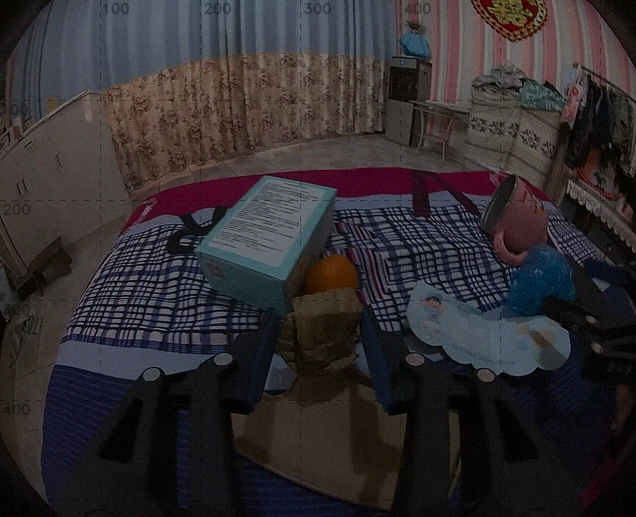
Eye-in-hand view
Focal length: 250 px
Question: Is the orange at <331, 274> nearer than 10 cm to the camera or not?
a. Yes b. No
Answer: b

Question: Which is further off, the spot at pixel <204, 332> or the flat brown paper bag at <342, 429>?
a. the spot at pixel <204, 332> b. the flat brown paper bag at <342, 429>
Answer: a

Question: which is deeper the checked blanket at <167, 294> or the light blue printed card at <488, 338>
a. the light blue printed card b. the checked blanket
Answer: b

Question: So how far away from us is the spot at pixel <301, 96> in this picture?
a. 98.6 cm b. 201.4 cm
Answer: b

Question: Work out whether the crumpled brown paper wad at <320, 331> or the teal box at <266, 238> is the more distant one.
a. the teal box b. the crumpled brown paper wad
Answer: a

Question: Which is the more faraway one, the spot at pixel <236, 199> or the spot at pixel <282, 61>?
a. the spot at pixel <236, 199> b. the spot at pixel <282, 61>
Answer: b

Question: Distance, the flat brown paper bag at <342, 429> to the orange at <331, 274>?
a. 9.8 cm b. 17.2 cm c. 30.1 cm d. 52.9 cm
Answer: a

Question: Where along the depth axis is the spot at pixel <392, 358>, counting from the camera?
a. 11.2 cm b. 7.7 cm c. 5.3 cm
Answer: b

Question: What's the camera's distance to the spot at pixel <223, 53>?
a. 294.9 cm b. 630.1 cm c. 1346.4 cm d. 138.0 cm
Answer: d

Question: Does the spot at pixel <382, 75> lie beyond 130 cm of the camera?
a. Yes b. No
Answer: a

